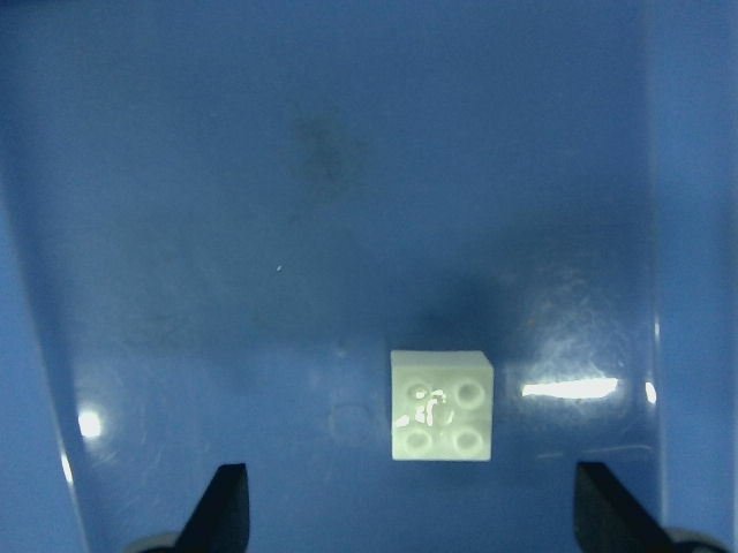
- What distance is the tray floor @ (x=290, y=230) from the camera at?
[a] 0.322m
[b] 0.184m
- b
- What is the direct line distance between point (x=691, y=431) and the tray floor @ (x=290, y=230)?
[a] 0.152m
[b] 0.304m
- a
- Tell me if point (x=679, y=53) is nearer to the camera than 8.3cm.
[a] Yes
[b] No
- b
